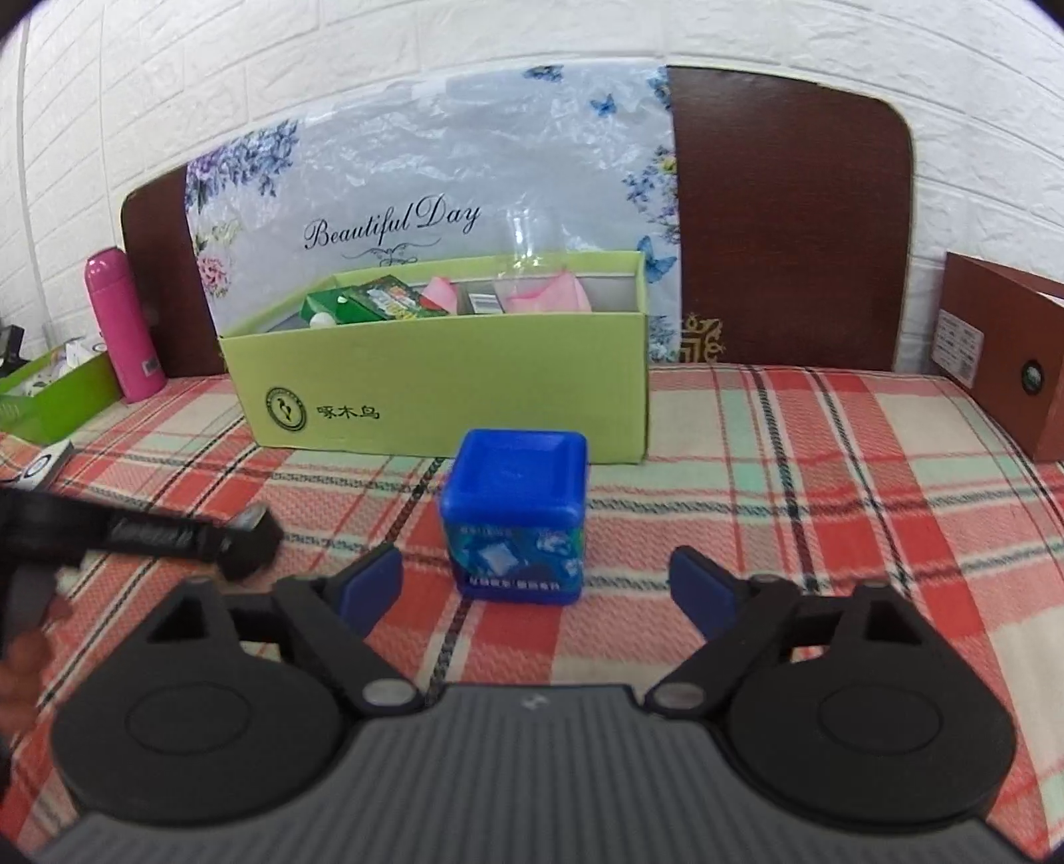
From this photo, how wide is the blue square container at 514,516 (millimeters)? 53
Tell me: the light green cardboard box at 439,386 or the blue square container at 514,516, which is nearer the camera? blue square container
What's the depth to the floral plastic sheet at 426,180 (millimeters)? 362
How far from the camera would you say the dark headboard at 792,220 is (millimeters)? 325
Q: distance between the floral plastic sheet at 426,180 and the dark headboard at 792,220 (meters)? 0.296
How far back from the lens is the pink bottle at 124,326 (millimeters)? 436
